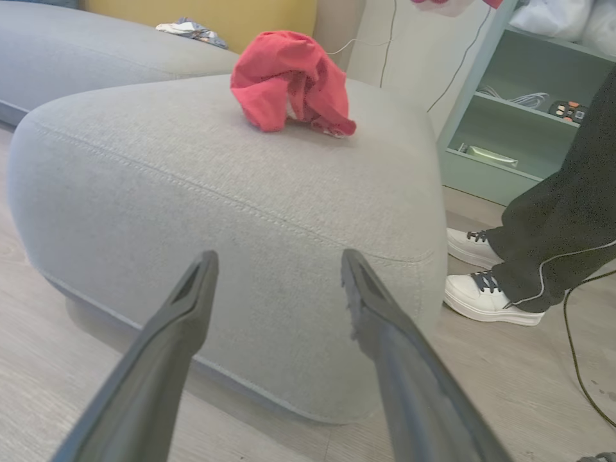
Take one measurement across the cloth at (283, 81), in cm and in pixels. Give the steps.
True size ~ 13.6 cm
Endpoints: (231, 77), (345, 86)
Apparent size = sqrt((345 - 231)**2 + (86 - 77)**2) = 114 px
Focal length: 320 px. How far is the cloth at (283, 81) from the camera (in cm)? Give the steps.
Depth = focal length * true size / apparent size = 320 * 13.6 / 114 = 38.2 cm
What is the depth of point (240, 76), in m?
0.36
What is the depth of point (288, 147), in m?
0.36
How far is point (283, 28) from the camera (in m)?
1.15
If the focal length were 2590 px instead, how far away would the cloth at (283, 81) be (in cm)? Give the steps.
Depth = focal length * true size / apparent size = 2590 * 13.6 / 114 = 309.0 cm
